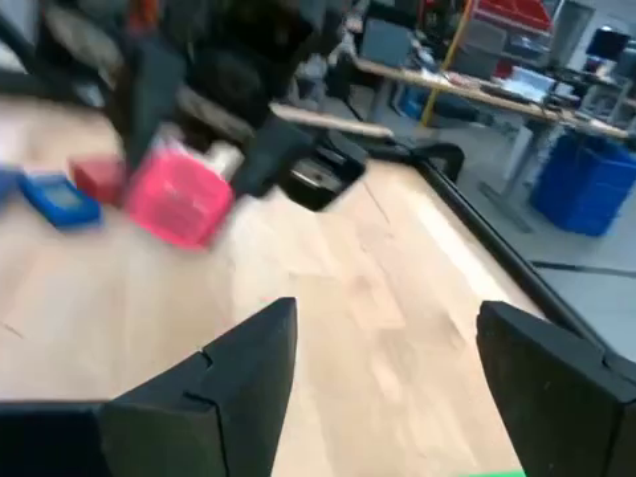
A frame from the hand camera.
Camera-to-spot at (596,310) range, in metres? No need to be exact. 2.1 m.
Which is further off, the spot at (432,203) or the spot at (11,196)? The spot at (432,203).
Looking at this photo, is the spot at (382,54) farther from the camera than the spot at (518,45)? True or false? False.
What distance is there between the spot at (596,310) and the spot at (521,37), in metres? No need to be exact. 2.6 m.
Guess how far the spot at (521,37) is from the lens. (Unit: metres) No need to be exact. 3.6 m.
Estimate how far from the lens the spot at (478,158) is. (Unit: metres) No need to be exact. 3.7 m.
